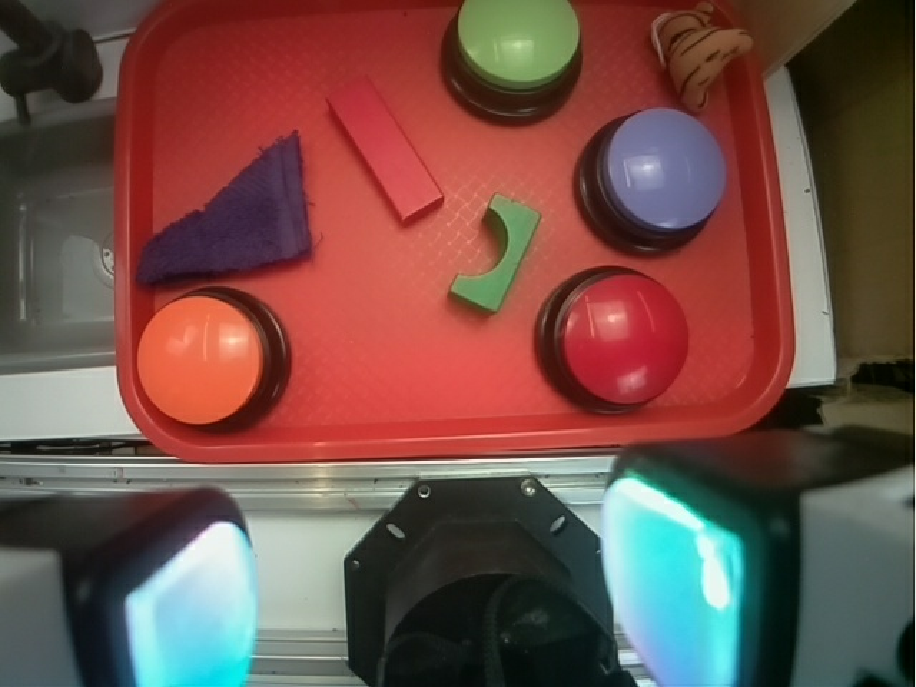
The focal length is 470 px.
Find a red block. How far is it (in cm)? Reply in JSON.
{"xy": [382, 148], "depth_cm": 28.1}
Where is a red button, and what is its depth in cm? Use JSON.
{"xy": [619, 334], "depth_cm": 25.0}
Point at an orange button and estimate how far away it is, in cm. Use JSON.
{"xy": [205, 358], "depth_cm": 24.9}
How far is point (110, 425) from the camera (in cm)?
28.7
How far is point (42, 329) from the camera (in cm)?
29.2
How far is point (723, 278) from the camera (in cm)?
28.9
